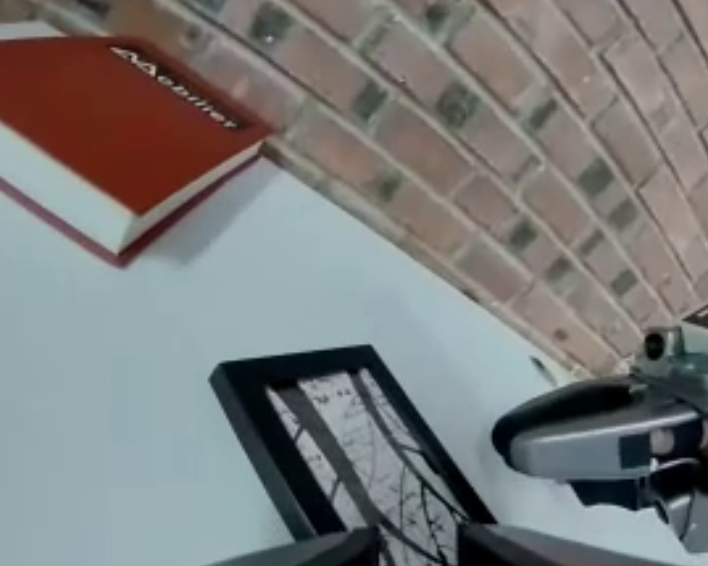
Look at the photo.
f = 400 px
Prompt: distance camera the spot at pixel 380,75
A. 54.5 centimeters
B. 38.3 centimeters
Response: B

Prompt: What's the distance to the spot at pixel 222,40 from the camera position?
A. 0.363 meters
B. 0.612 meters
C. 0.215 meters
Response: A

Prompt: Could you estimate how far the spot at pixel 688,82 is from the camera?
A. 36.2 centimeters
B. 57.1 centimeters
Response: A

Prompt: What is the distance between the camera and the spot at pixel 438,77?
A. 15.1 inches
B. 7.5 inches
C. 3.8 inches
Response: A

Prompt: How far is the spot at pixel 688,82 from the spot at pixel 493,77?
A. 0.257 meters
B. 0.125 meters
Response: A

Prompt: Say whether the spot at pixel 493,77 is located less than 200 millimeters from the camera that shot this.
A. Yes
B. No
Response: B

